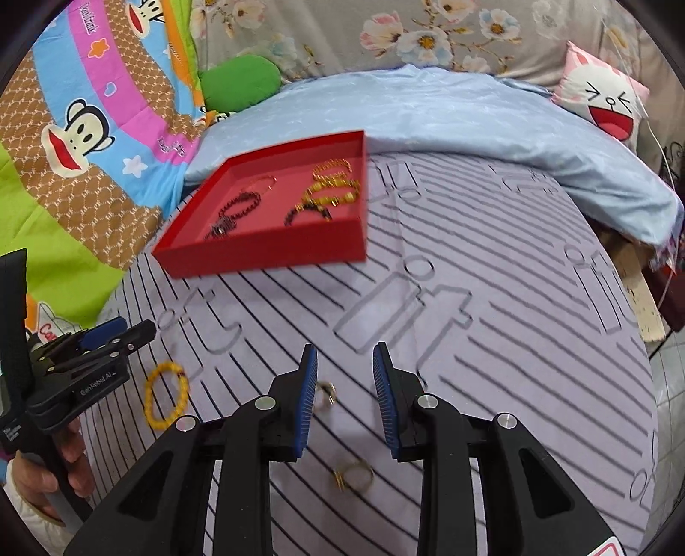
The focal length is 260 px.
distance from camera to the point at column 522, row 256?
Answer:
20.9 centimeters
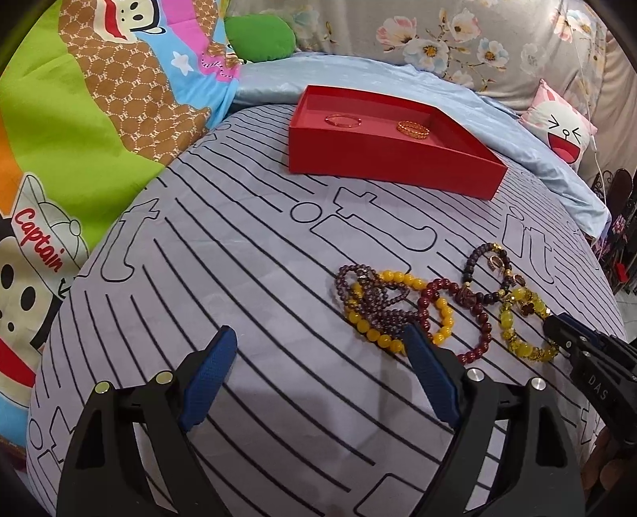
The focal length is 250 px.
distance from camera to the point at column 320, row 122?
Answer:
33.4 centimeters
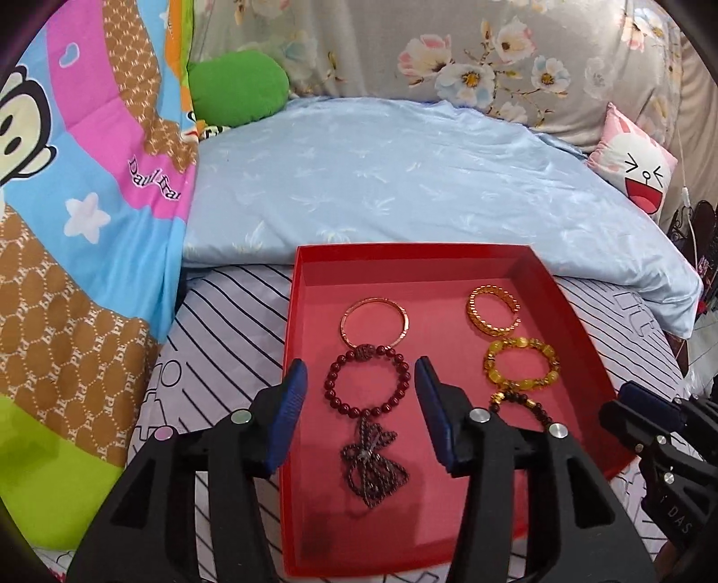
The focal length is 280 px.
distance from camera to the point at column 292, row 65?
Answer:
66.6 centimeters
